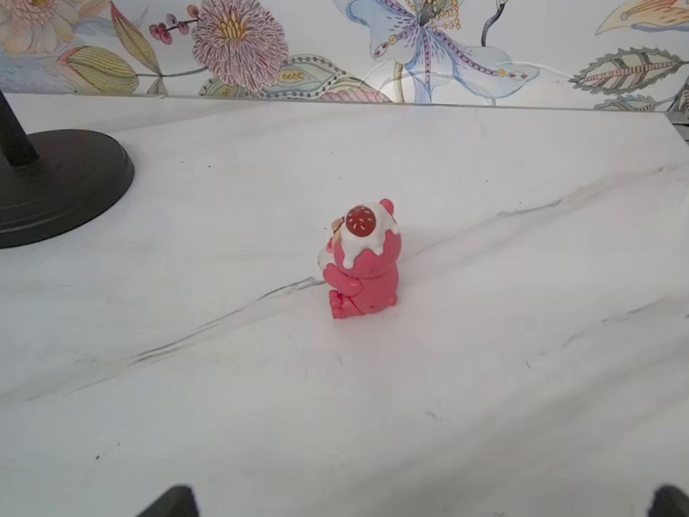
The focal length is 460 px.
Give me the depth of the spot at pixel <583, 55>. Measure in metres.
From the lens, the spot at pixel <583, 55> is about 0.415m away.
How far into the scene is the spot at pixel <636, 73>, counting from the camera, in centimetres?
The distance between the lens and the spot at pixel <636, 73> is 41.2cm.
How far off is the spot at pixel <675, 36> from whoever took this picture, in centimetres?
The spot at pixel <675, 36> appears at a camera distance of 38.4cm.
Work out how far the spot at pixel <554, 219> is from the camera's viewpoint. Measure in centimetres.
In camera coordinates, the spot at pixel <554, 219> has a depth of 29.1cm.
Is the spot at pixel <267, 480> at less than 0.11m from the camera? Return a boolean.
false
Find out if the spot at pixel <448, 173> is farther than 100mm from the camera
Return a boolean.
true
